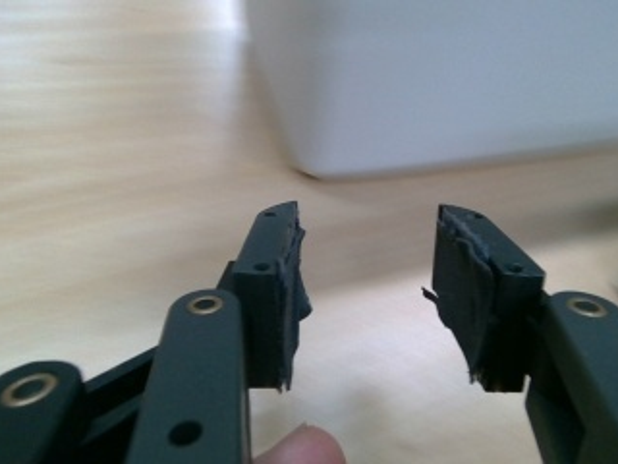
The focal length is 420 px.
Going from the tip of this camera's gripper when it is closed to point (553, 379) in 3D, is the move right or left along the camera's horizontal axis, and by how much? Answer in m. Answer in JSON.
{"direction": "right", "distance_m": 0.026}

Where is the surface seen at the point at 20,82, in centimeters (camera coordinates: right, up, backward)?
(-14.3, 7.4, -21.2)

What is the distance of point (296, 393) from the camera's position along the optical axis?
0.417 ft

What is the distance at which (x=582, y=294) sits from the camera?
0.234ft

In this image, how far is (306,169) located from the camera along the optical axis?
0.595 feet

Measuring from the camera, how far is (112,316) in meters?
0.138

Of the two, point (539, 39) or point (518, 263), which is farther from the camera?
point (539, 39)

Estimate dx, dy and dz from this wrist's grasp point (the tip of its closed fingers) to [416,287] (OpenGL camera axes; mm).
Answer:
(26, -13, -42)

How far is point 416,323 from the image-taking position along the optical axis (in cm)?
14.5

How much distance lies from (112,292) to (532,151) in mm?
200

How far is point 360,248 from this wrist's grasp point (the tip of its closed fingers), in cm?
5.2

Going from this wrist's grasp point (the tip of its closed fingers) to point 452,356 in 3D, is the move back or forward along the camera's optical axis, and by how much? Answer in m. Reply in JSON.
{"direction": "forward", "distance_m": 0.026}

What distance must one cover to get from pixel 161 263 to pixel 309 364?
0.211 feet

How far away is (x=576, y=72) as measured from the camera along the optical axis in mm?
167

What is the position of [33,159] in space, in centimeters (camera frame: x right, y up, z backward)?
(-11.5, 3.0, -17.9)

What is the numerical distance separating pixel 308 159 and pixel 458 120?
0.065m

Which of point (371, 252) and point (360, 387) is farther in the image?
point (371, 252)

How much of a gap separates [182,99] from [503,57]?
150 millimetres

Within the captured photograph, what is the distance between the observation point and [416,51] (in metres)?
0.139

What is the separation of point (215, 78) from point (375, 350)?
17.1 centimetres

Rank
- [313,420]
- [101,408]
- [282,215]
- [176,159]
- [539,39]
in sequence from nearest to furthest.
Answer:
[101,408]
[282,215]
[313,420]
[539,39]
[176,159]

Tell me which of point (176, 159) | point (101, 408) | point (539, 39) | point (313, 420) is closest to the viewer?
point (101, 408)

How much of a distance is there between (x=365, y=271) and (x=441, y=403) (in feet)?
0.171

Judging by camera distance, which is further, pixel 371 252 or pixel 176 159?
pixel 176 159

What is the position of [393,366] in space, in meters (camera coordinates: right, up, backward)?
(0.027, -0.044, -0.135)

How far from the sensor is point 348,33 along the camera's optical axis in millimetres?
130

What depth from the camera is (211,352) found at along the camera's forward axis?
6.2 cm
